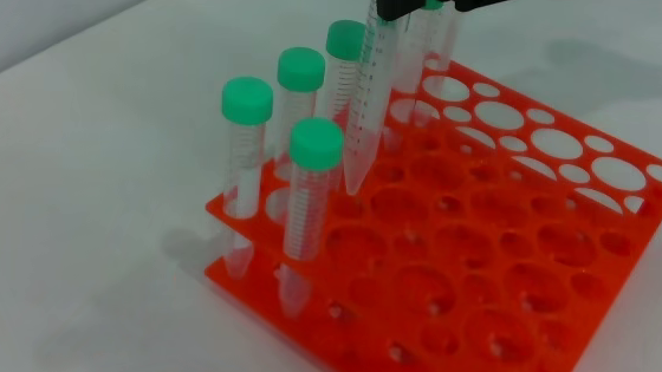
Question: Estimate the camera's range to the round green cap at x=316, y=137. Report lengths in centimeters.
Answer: 26.7

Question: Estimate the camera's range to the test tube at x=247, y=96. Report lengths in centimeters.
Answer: 27.7

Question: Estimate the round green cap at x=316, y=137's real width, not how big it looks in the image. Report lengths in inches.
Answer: 0.8

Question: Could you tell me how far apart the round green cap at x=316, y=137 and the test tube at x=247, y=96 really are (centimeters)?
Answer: 3.3

